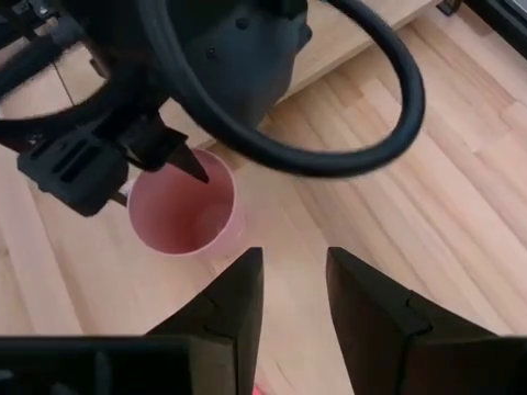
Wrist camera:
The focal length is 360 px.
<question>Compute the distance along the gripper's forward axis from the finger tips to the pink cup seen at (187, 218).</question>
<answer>~21.2 cm</answer>
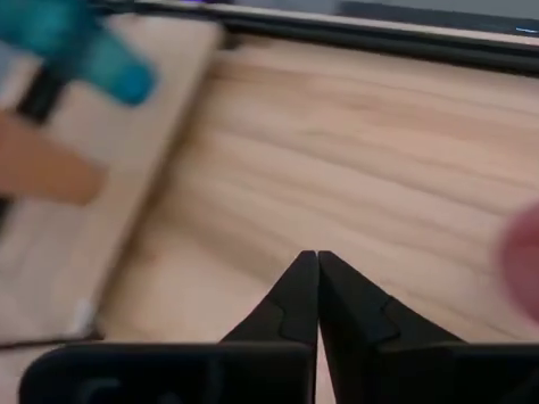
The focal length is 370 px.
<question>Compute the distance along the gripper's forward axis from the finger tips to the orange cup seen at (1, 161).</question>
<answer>~23.6 cm</answer>
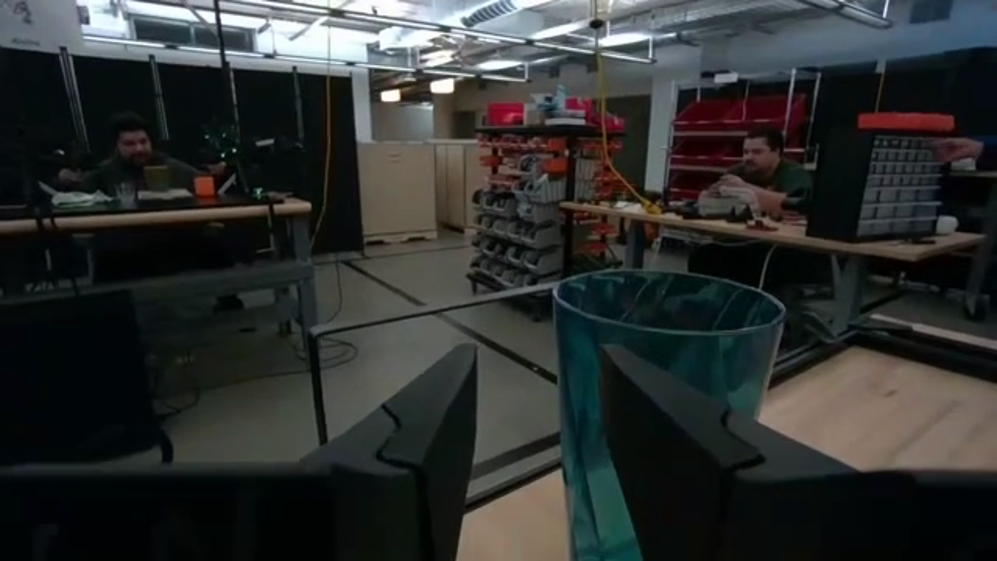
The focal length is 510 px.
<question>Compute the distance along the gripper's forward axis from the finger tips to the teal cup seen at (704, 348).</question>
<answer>~5.4 cm</answer>
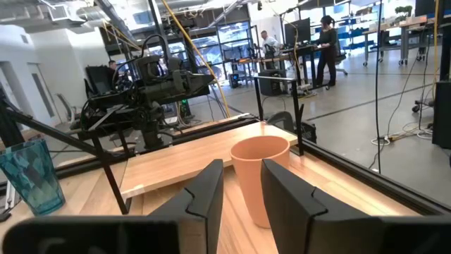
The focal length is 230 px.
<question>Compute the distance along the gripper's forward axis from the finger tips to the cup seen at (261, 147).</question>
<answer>~23.5 cm</answer>
